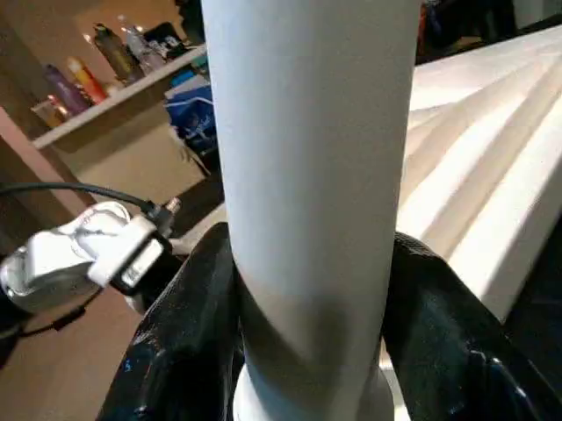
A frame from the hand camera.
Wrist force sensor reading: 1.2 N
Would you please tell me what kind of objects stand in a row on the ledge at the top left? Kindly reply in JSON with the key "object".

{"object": "bottles"}

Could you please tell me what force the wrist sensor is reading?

The wrist force sensor is reading 1.2 N.

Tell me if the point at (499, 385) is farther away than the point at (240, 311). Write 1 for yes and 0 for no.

0

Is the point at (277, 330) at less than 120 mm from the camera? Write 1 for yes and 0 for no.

1

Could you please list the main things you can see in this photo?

I can see a pale cylinder between two dark gripper fingers, a shelf with bottles, a blue item, a white device and some dark cables.

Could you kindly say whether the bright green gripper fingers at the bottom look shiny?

They look shiny, but they're black, not green.

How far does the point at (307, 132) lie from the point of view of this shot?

51 mm.

